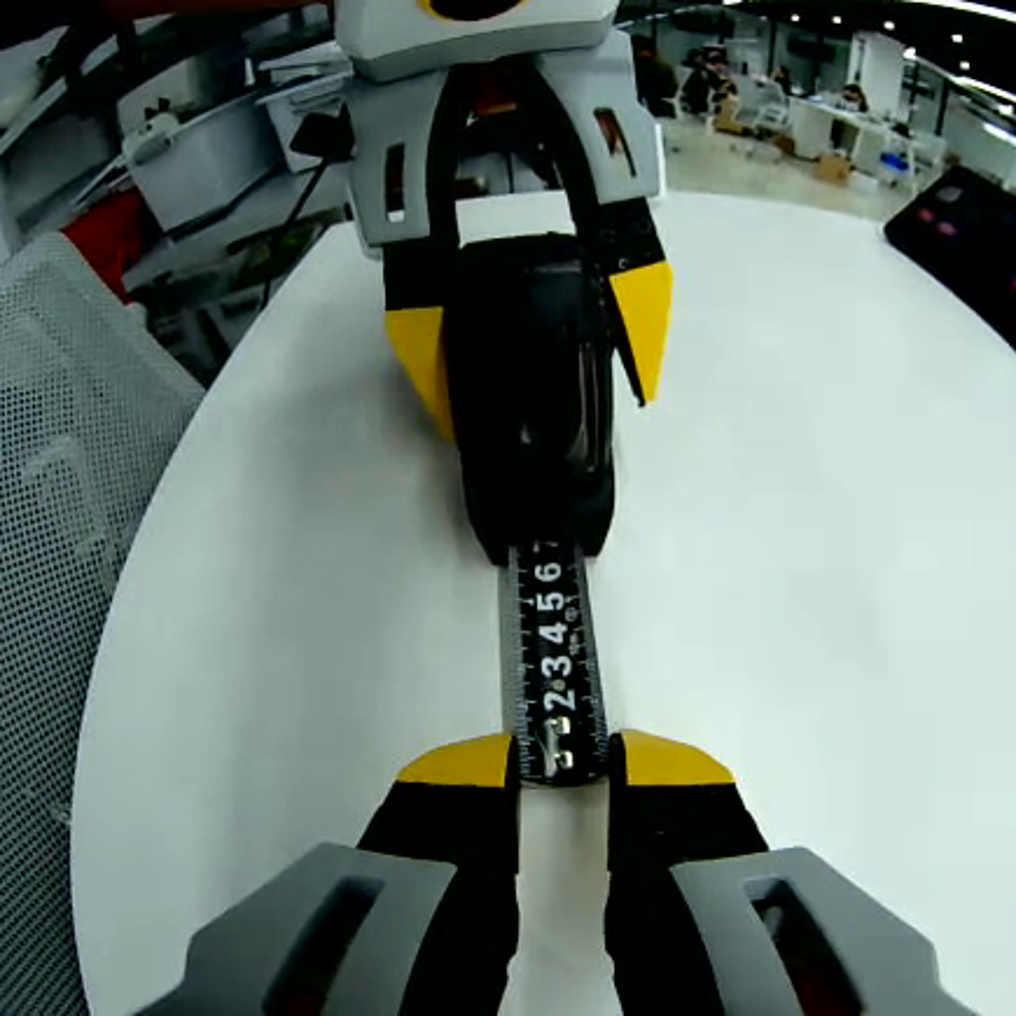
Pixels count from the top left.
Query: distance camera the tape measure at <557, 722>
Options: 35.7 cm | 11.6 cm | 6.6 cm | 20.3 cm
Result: 11.6 cm
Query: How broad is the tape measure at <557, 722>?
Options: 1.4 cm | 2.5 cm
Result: 2.5 cm
